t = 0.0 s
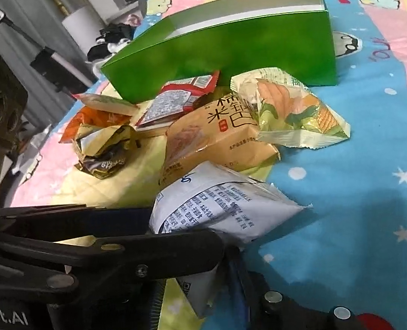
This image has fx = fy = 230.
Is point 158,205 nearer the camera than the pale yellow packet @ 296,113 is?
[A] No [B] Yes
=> B
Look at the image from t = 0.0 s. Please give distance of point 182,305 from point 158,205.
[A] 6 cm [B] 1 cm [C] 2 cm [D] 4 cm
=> A
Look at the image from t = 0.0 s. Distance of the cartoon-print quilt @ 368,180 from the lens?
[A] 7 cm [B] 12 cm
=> B
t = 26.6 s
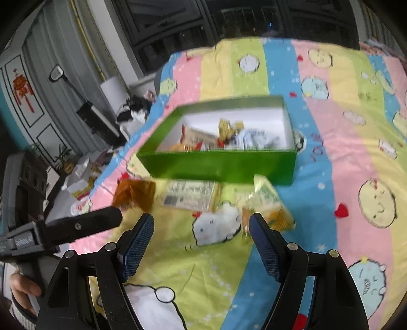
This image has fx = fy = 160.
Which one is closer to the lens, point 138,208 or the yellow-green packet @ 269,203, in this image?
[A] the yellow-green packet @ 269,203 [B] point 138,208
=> A
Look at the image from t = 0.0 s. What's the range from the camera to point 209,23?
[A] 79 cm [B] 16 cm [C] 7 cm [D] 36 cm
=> D
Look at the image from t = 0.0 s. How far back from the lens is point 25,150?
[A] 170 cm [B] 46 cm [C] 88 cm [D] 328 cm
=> C
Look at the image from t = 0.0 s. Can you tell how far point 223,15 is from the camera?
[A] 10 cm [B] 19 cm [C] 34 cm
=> C
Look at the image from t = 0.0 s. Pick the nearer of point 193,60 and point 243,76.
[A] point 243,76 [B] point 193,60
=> A
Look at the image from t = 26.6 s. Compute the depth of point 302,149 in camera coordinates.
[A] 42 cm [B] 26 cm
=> B
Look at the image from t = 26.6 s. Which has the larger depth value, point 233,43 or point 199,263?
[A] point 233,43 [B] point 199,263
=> A
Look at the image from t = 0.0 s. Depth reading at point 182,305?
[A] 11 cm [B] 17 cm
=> A
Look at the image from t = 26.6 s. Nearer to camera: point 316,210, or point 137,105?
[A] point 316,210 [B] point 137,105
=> A
